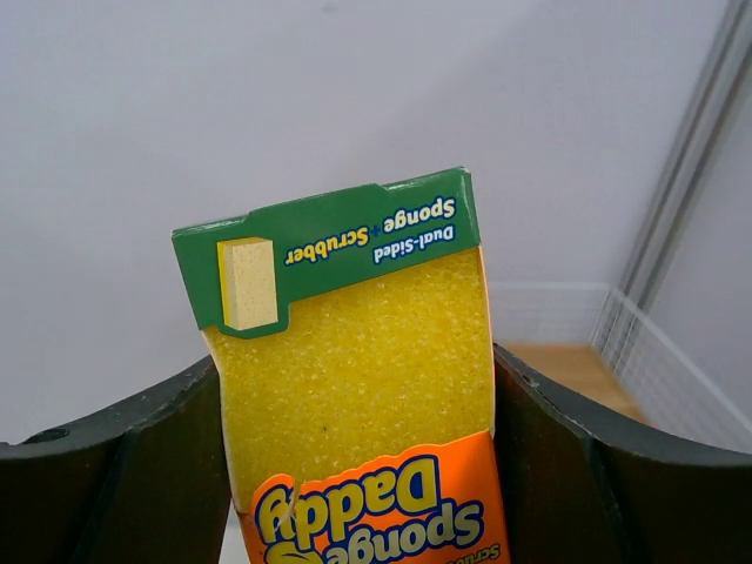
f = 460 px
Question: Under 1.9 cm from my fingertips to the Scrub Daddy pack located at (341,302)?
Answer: no

